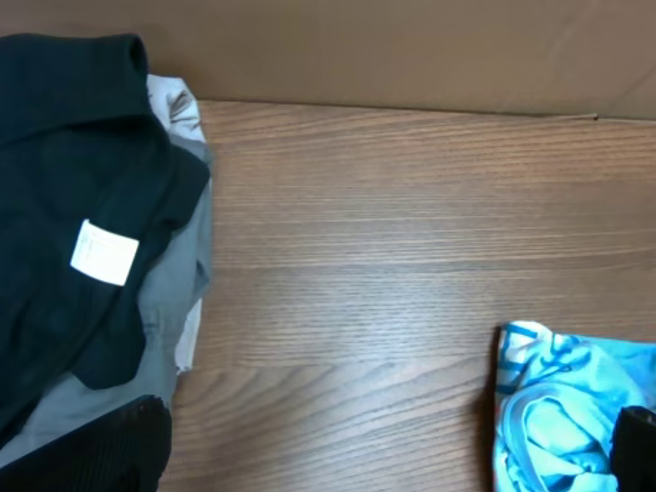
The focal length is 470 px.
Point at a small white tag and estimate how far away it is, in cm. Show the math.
Position in the image: (103, 249)
Edge pixels: (76, 243), (130, 264)
Size in the image = √((130 − 76)² + (264 − 243)²) = 58 px
Physical size ≈ 3.1 cm
Distance = focal length × physical size / size in the image = 470 × 3.1 / 58 = 25.1 cm
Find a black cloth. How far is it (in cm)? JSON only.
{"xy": [56, 156], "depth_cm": 25.4}
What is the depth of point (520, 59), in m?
0.421
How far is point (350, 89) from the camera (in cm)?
44.3
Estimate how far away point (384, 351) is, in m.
0.426
